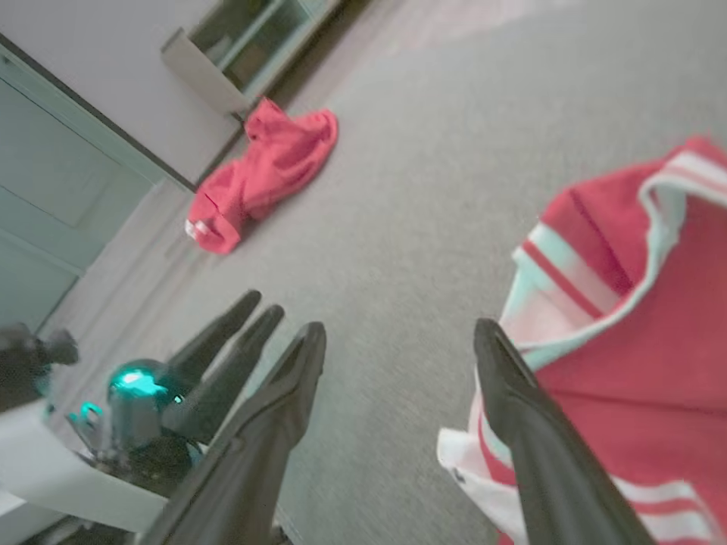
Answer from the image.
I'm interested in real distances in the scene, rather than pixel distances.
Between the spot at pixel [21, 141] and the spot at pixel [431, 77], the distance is 2.40 m.
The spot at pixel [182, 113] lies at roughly 2.03 m from the camera.
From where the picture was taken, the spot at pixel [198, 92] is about 2.04 m away.
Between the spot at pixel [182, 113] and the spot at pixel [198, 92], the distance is 0.13 m.
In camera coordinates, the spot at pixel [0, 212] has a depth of 1.99 m.
